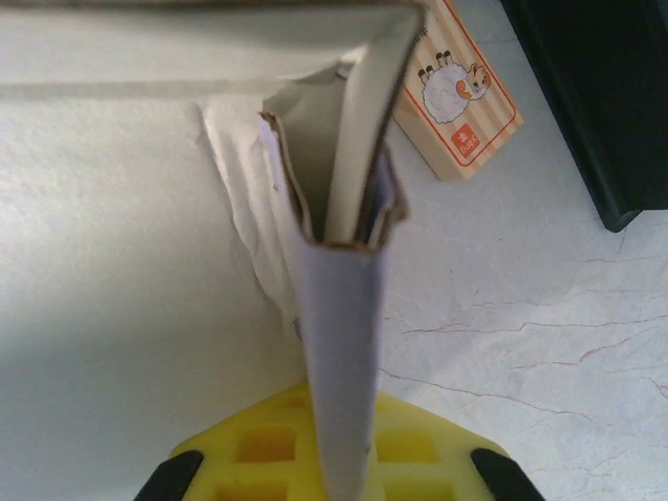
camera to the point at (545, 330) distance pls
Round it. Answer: 6 in.
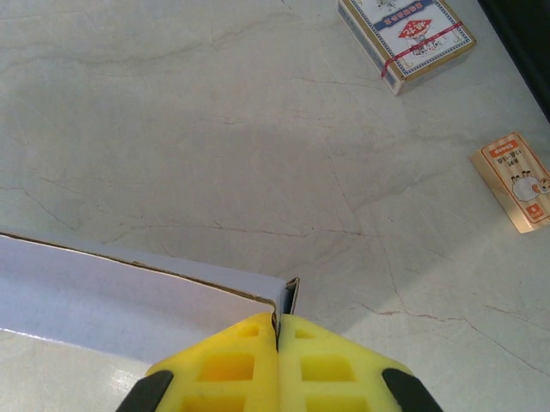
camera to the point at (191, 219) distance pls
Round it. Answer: 10 in.
